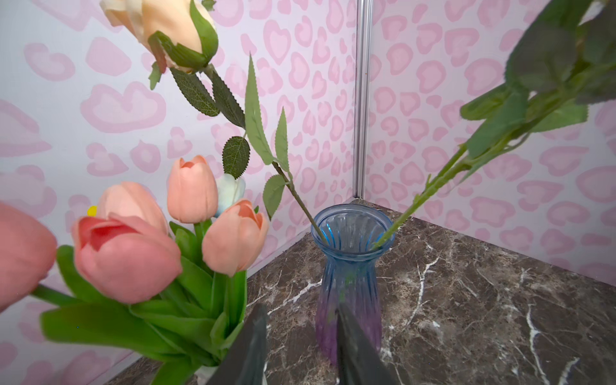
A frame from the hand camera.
[INFO] the salmon-pink tulips near <126, 257> L/R: left
[INFO] axial distance tip to the salmon-pink tulips near <126, 257> (millimetres): 5
